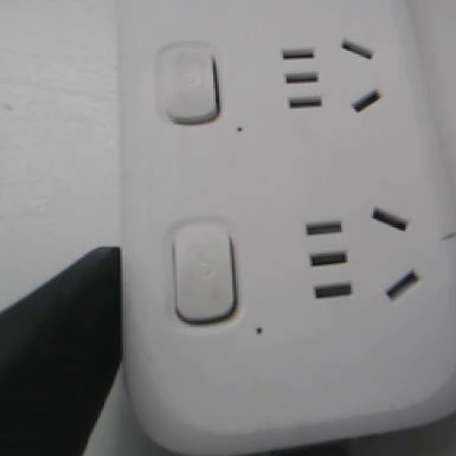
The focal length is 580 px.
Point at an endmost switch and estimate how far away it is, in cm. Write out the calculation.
Location: (201, 244)
Edge pixels: (200, 221), (207, 321)
Apparent span = √((207 - 200)² + (321 - 221)²) = 100 px
Physical span ≈ 1.9 cm
Depth = focal length × physical span / apparent span = 580 × 1.9 / 100 = 11.0 cm
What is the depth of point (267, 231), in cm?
11.6
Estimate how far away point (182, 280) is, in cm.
11.1
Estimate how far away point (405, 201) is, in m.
0.122
